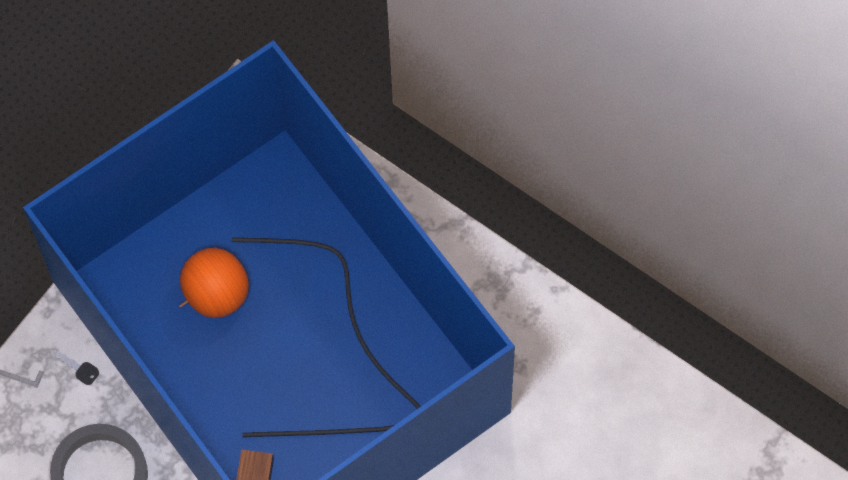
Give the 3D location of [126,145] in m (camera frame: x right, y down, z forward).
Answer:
(-0.293, -0.093, 2.768)

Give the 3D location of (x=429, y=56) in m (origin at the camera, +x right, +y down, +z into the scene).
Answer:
(0.007, -0.228, 3.494)

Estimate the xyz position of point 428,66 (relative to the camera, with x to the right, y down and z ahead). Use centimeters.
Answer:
(0.6, -21.8, 352.5)

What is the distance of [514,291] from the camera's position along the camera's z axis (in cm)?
293.9

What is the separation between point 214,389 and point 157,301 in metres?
0.12

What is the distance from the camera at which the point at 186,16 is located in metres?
3.78

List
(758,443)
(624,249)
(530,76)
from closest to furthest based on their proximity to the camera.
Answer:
(758,443), (530,76), (624,249)

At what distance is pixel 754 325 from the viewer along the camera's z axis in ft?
11.62

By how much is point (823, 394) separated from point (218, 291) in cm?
102.2

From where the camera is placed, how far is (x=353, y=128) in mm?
3717

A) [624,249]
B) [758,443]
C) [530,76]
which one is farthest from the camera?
[624,249]

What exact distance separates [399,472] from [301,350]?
196 millimetres

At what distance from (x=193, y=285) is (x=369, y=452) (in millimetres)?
321

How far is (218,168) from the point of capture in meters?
2.97

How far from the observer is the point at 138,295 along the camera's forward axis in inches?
115.72

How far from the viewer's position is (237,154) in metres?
2.97

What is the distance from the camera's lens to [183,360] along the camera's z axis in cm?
291.4

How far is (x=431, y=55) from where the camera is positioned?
3.49 metres

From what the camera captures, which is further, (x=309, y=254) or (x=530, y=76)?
(x=530, y=76)

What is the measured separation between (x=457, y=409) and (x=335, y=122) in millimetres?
307

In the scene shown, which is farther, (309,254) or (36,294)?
(36,294)

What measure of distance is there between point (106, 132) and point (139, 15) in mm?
174

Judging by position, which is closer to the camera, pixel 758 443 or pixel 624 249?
pixel 758 443
